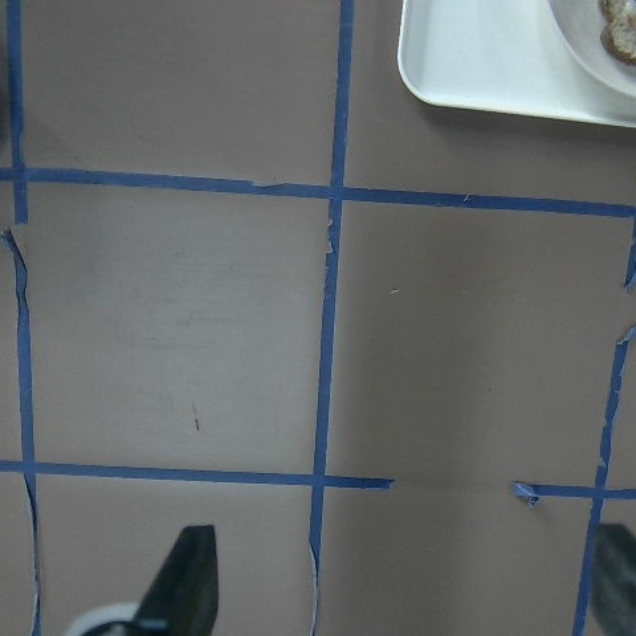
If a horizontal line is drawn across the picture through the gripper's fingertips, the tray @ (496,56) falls above it.
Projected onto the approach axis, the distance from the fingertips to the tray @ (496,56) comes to 31.9 cm.
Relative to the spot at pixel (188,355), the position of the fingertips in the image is lower.
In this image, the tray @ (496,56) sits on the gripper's right.
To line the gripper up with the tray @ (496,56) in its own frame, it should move 9.6 cm to the right and 22.1 cm up.
